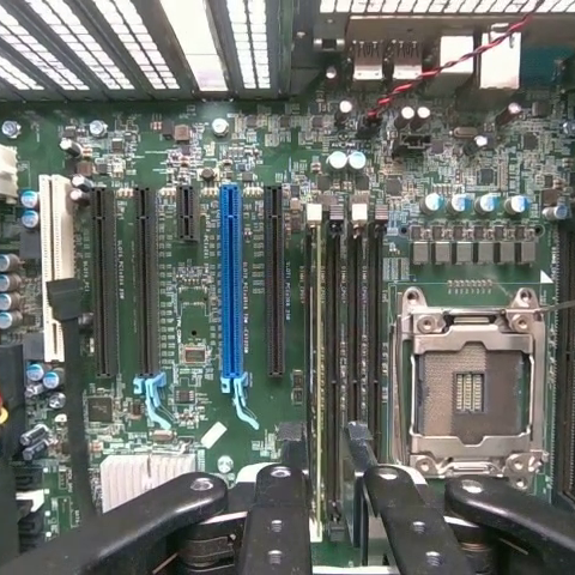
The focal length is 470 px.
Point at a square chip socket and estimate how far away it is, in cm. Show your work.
Position in the image: (471, 400)
Edge pixels: (393, 386), (544, 389)
Span in pixels = √((544 − 393)² + (389 − 386)²) = 151 px
Real span ≈ 7.6 cm
Distance from the camera = focal length × real span / span in pixels = 470 × 7.6 / 151 = 23.7 cm
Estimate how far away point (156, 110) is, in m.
0.228
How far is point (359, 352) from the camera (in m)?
0.233
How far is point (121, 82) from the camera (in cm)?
20.5
